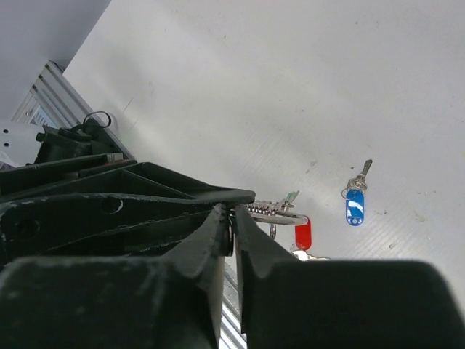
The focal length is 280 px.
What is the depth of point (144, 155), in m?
0.524
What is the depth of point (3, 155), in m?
0.383
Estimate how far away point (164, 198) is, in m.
0.142
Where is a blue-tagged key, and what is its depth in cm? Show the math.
Position in the image: (356, 188)
Endpoints: (344, 190), (364, 193)
Apparent span = sqrt((364 - 344)^2 + (193 - 190)^2) = 20 px
Physical span ≈ 2.6 cm
Depth = focal length * physical span / apparent span = 280 * 2.6 / 20 = 36.4 cm
